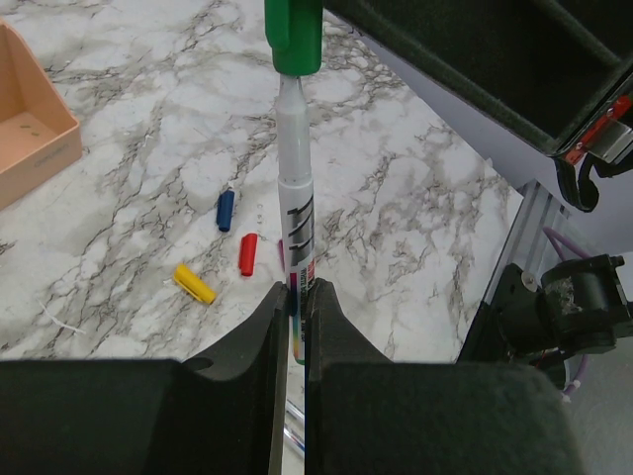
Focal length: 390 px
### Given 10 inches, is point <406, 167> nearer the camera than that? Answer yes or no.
No

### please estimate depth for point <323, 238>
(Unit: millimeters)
420 millimeters

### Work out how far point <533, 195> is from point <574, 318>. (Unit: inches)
13.1 inches

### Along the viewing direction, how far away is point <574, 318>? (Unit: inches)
14.6 inches

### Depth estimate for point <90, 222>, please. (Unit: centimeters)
32.1 centimeters

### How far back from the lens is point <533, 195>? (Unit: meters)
0.644 meters

